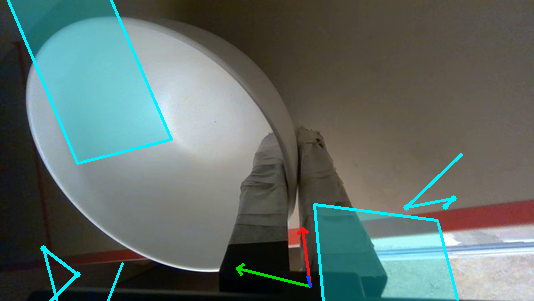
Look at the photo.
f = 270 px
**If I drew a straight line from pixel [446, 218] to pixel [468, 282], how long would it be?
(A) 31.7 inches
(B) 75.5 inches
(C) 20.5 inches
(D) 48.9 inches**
C

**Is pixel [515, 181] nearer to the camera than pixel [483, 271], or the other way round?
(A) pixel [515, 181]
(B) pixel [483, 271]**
A

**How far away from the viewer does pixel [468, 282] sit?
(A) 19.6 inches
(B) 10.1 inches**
A

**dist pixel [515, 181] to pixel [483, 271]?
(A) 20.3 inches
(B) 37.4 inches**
A

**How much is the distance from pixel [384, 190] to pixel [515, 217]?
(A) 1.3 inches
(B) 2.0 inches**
B

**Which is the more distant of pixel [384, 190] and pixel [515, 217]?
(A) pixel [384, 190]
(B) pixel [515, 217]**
A

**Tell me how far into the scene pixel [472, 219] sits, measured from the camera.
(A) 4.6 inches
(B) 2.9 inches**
A

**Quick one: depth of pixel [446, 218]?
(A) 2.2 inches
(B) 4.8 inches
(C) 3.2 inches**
B

